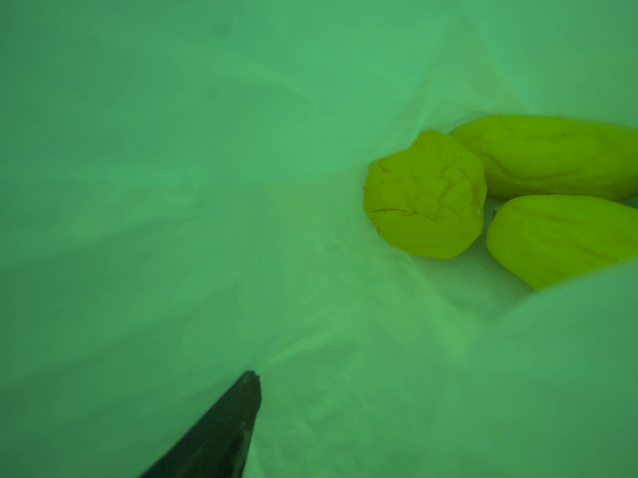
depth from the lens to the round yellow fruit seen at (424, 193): 14.6 centimetres
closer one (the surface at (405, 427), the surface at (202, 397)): the surface at (405, 427)
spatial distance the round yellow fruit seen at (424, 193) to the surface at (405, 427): 12.2 centimetres
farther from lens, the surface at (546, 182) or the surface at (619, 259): the surface at (546, 182)
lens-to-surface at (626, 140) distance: 12.0 centimetres
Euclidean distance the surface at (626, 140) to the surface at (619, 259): 6.9 centimetres
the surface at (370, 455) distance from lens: 14.5 centimetres
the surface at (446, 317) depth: 15.9 centimetres
